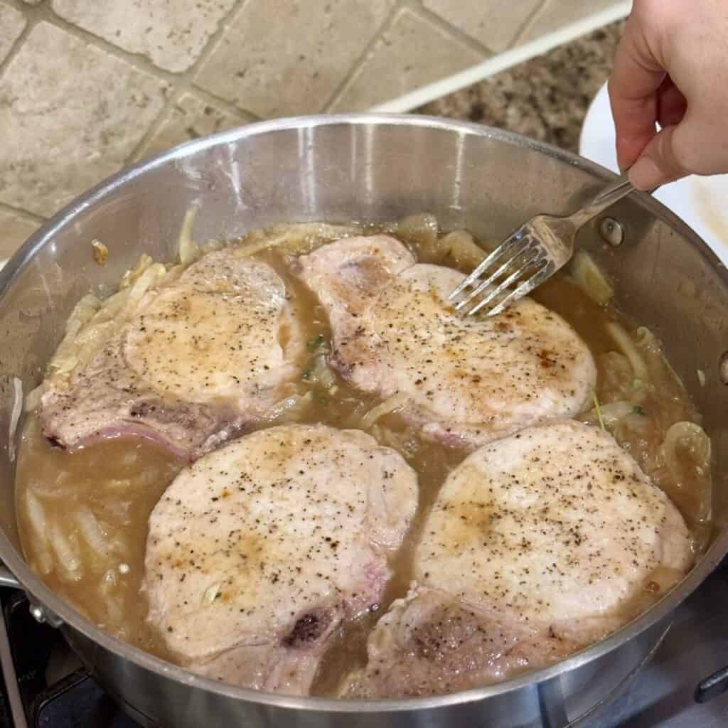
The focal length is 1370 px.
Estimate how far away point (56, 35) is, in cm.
57.2
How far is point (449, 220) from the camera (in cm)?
63.5
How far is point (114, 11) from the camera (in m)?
0.579
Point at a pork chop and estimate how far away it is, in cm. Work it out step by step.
Position in the image: (525, 564)
Opposite edges: (348, 692), (645, 476)
Size in the image = sqrt((645 - 348)**2 + (692 - 476)**2) = 367 px
Actual size ~ 13.1 cm
Depth = focal length * actual size / size in the image = 1370 * 13.1 / 367 = 48.9 cm
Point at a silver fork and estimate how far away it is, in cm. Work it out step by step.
Position in the image: (531, 254)
Opposite edges: (456, 310), (628, 180)
Size in the image = sqrt((628 - 456)**2 + (310 - 180)**2) = 216 px
Actual size ~ 9.1 cm
Depth = focal length * actual size / size in the image = 1370 * 9.1 / 216 = 57.7 cm
